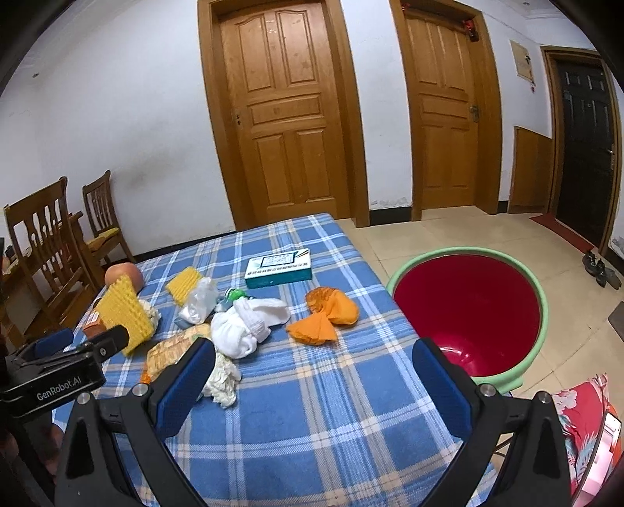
- the teal box at column 278, row 267 camera distance: 0.33 m.
- direct distance the surface at column 188, row 95–the teal box at column 278, row 267: 1.54 m.
- 3D distance between the surface at column 107, row 263 and the surface at column 374, row 265: 2.11 m.
- est. distance the surface at column 194, row 314 to the surface at column 205, row 203: 1.47 m.
